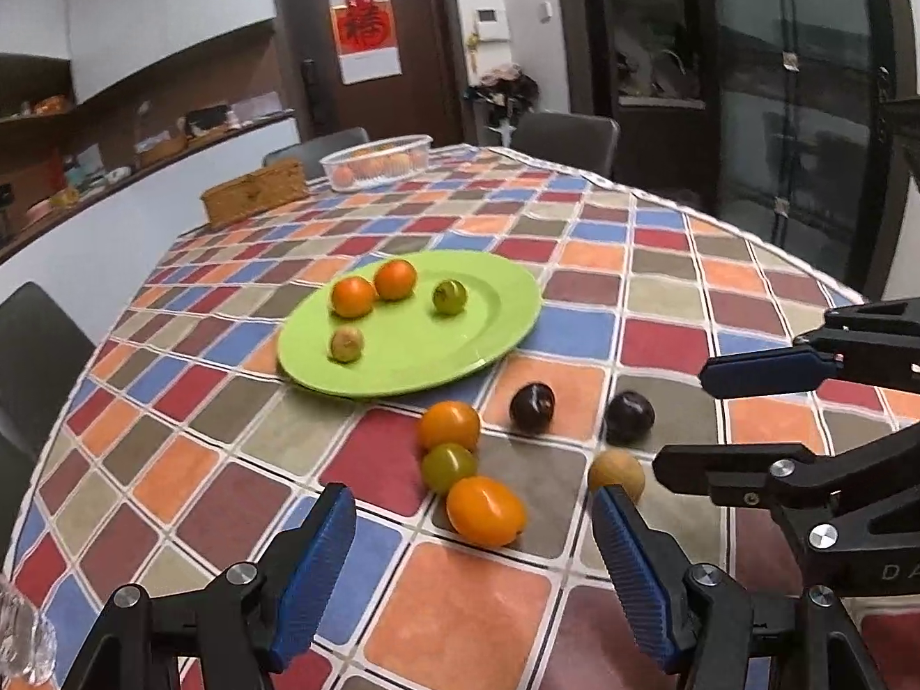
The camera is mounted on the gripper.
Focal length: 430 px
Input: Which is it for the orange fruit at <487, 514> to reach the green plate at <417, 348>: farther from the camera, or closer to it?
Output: farther
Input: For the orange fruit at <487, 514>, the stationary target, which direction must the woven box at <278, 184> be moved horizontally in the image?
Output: right
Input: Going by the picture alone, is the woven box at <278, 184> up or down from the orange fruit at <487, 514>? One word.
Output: up
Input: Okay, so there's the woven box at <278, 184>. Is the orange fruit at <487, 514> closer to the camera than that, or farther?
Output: closer
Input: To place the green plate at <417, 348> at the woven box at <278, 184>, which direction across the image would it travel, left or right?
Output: left
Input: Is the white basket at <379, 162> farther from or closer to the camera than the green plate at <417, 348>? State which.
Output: farther
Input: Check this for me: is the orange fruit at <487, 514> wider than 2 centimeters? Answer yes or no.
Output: yes
